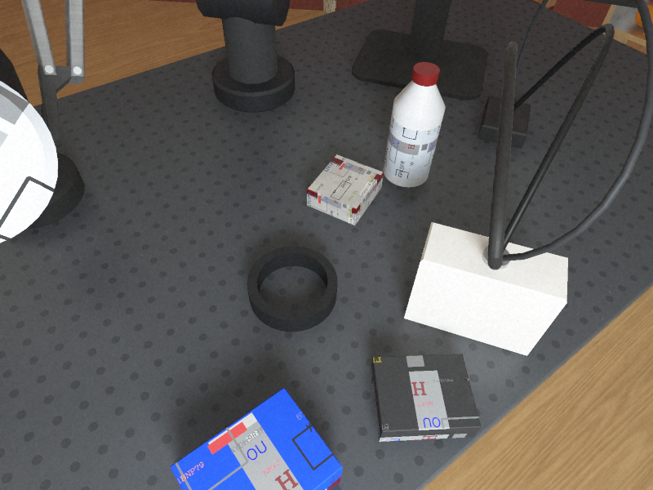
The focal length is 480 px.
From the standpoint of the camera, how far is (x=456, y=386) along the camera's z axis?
44.3 cm

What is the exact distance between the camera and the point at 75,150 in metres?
0.680

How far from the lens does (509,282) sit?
0.427m

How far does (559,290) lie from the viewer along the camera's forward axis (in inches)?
16.66

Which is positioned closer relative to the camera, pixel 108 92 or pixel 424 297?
pixel 424 297

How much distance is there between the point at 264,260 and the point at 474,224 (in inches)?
10.64

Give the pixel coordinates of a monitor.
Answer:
[454,58]

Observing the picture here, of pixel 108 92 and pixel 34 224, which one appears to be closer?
pixel 34 224

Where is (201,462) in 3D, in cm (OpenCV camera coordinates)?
(-9.8, 17.0, 37.7)

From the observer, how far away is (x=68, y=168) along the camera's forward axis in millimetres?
605

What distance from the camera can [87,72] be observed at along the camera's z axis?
2485 mm

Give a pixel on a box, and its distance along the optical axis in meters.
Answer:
(423, 398), 0.436 meters

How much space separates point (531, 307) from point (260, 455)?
0.877 feet

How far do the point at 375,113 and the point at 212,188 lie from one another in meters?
0.288

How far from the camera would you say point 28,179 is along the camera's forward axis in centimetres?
23.7

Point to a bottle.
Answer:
[415, 128]

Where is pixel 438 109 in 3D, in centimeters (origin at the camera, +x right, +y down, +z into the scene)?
(13.3, -16.0, 57.1)

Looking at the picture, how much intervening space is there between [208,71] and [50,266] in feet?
1.419

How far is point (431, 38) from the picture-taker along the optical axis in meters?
0.817

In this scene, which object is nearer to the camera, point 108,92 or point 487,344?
point 487,344
